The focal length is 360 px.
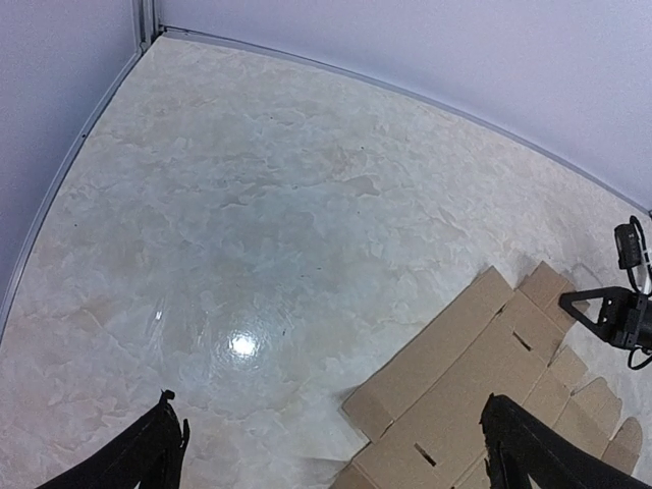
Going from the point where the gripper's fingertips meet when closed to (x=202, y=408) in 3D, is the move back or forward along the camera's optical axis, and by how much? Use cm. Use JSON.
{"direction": "forward", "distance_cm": 17.7}

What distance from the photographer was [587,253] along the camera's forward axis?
488mm

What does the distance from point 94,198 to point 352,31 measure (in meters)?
0.408

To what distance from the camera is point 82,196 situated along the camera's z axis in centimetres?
31.5

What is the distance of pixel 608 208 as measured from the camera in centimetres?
57.0

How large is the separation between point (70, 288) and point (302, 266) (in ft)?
0.751

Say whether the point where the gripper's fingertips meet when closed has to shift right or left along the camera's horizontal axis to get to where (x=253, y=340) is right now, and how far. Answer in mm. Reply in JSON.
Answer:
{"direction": "left", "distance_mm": 67}

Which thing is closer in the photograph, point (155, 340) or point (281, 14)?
point (155, 340)

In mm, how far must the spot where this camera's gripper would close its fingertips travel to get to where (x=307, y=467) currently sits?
229

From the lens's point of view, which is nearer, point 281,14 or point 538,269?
point 538,269

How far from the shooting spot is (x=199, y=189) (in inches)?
13.92

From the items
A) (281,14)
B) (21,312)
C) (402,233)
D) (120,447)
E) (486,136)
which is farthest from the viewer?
(486,136)

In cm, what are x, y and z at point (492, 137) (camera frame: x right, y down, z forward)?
(27.0, -17.6, 52.8)

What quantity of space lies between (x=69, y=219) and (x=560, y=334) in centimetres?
57.0

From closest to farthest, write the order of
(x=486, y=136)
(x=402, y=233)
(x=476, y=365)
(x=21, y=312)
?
1. (x=21, y=312)
2. (x=476, y=365)
3. (x=402, y=233)
4. (x=486, y=136)

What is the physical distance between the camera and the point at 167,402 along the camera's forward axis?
25.9 cm

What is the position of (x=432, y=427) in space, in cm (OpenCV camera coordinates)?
(10.2, 17.6, 30.8)

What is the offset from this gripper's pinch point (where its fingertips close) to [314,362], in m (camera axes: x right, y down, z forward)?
(-0.013, 0.055, 0.220)

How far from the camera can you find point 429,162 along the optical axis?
0.457 m

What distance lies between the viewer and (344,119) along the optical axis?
44.8 cm

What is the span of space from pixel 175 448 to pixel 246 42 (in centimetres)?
56.0

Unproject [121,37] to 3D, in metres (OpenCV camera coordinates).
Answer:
(-0.293, -0.297, 0.396)

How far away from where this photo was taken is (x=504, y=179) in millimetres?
490

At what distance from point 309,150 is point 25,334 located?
0.364 meters

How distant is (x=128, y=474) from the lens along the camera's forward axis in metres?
0.063

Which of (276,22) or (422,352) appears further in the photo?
(276,22)

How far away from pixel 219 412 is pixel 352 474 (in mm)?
131
